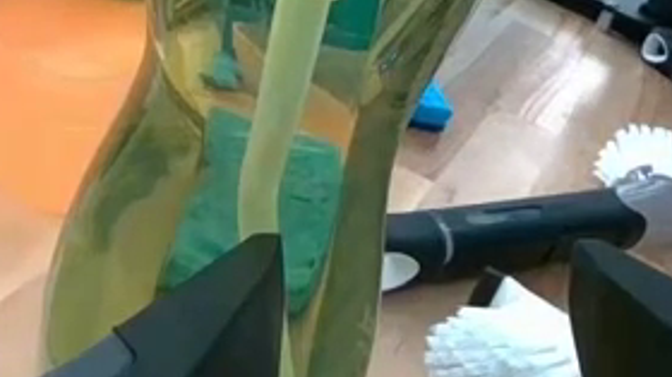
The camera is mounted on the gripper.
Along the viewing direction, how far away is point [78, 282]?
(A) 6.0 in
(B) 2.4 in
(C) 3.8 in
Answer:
A
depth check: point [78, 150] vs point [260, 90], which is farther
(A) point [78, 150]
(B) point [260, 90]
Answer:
A
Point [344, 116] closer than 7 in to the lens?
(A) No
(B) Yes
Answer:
B
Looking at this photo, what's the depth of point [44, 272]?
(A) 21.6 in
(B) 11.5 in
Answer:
B
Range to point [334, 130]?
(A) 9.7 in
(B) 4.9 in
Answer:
B
